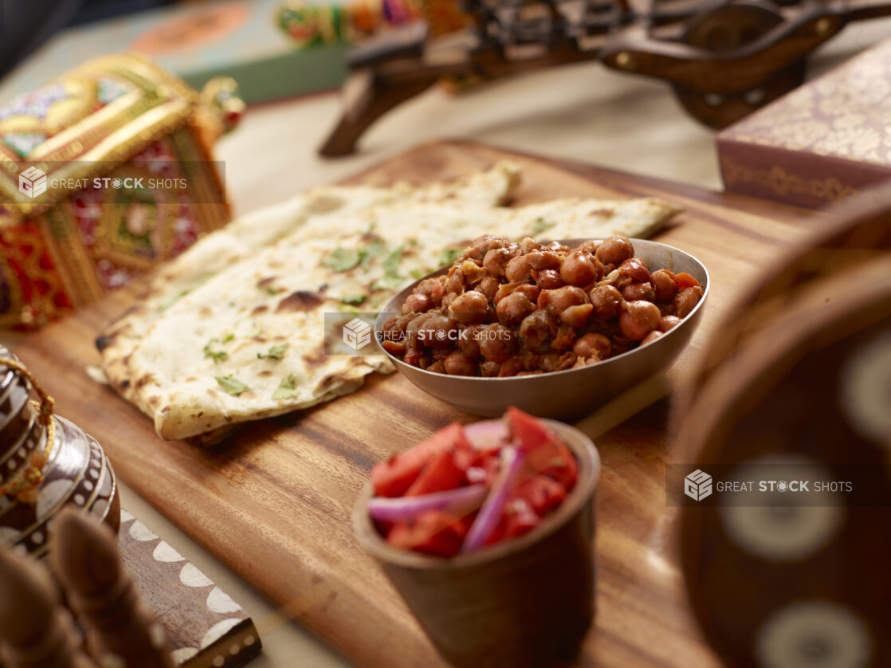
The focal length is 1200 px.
Please, the length of the naan bread at x=307, y=281? -> ~11.6 inches.
Please tell me whether the chana masala in bowl at x=535, y=309 or the naan bread at x=307, y=281 is farther from the camera. -> The naan bread.
